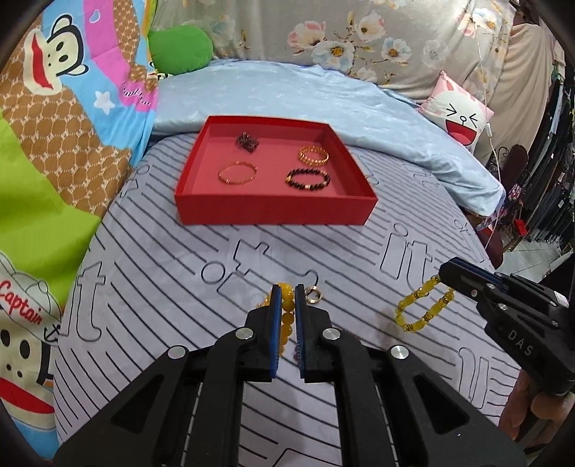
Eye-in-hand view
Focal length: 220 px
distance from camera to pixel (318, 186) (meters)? 0.332 meters
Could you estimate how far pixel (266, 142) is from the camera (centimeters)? 40.2 centimeters
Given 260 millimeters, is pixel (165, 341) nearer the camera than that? yes
